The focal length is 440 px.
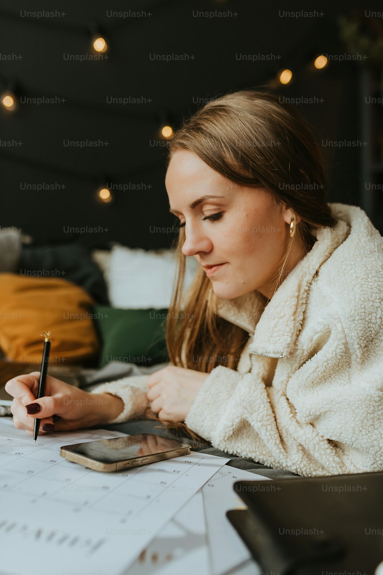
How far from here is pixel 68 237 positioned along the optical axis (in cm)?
213

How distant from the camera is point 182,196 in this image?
0.89 meters

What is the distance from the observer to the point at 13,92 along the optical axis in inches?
78.8

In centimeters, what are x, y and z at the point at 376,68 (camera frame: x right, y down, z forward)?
(96, -114, 226)

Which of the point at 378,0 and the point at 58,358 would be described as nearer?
the point at 58,358

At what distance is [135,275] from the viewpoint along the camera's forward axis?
172 centimetres

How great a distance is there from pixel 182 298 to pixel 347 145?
1653mm

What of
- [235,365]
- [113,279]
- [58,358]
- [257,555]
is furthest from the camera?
[113,279]

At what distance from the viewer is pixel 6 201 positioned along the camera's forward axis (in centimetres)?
209

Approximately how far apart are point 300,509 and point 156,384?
1.83ft

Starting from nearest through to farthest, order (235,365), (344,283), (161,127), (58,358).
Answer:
1. (344,283)
2. (235,365)
3. (58,358)
4. (161,127)

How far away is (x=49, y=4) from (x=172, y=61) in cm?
61

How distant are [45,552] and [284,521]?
0.24 m

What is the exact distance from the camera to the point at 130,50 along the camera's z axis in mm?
2078

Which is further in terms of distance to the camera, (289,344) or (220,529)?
(289,344)

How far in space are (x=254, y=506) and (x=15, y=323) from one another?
1097 millimetres

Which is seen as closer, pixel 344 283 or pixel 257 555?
pixel 257 555

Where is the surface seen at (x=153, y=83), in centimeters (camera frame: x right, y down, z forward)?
(-19, -99, 212)

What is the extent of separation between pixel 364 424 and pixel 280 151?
553 mm

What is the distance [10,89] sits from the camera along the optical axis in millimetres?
1989

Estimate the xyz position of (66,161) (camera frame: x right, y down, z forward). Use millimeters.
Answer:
(-611, -615, 2121)

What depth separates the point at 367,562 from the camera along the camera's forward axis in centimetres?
39

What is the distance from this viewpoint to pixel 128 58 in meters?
2.08
